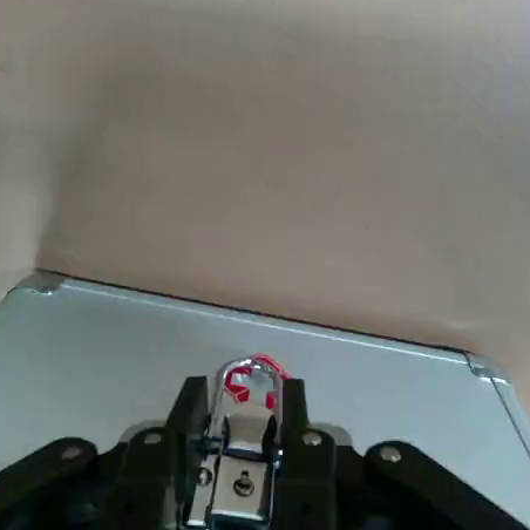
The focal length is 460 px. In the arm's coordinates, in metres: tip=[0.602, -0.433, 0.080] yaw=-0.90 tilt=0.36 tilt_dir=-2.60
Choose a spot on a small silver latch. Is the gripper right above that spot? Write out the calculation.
Small silver latch: pixel (240, 483)
Going straight down, the gripper lands at: (264, 279)
Offset right in the image ≈ 0.001 m
Offset up in the image ≈ -0.011 m
Image right, in the arm's axes = (cos(yaw), sin(yaw)) = (cos(-0.90), sin(-0.90)) = (0.622, -0.783)
Image up, in the arm's axes = (-sin(yaw), cos(yaw)) = (0.783, 0.622)
Move = offset right × image right + offset up × image up = 0.001 × (0.622, -0.783) + (-0.011) × (0.783, 0.622) = (-0.008, -0.008) m
New position = tip + move = (0.602, -0.433) + (-0.008, -0.008) = (0.594, -0.441) m
Distance to move = √((-0.008)² + (-0.008)²) = 0.011 m
Lined up (within 0.02 m)? 0.011 < 0.02, so yes
